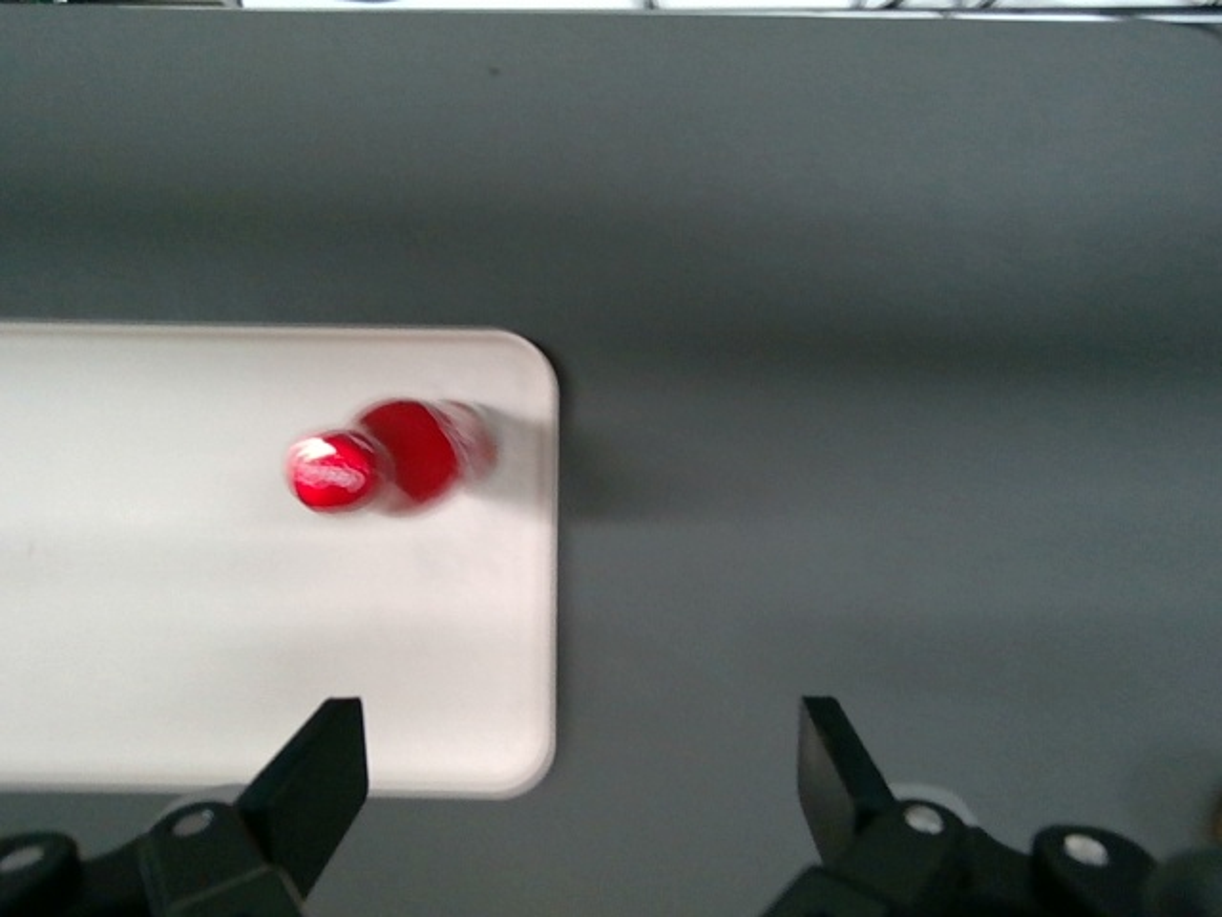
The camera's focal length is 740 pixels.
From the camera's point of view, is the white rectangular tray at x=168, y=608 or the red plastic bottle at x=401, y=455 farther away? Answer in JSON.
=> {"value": "white rectangular tray"}
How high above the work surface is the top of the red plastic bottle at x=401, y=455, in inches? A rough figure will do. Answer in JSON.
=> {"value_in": 6}
